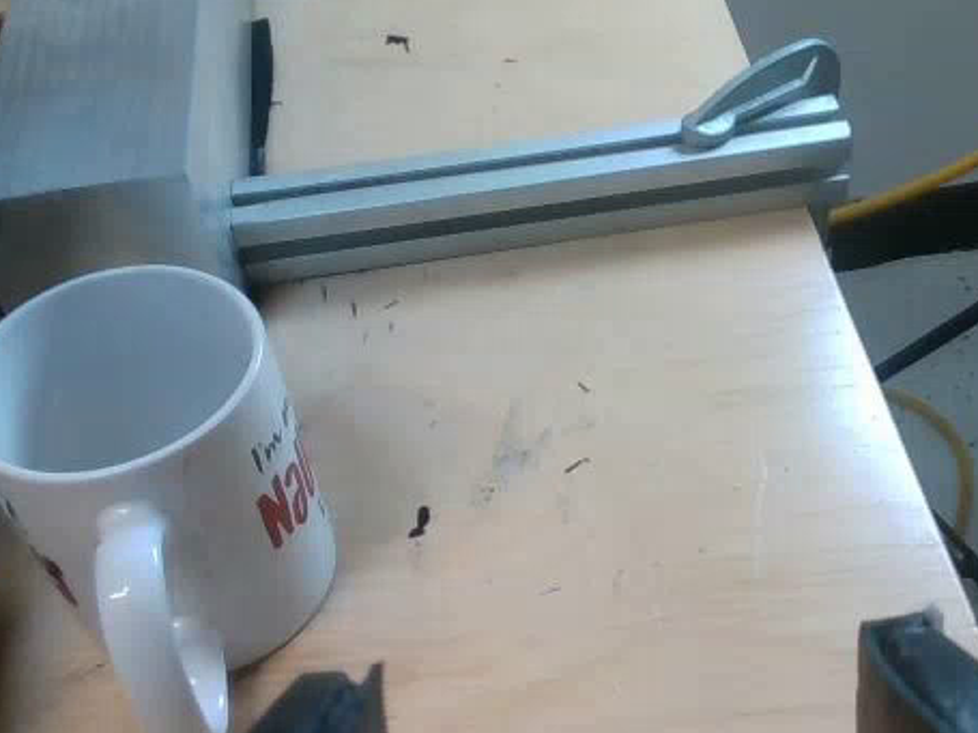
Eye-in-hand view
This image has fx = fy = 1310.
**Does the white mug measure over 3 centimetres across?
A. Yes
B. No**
A

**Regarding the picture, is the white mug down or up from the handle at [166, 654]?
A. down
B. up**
B

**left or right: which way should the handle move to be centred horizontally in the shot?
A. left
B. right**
B

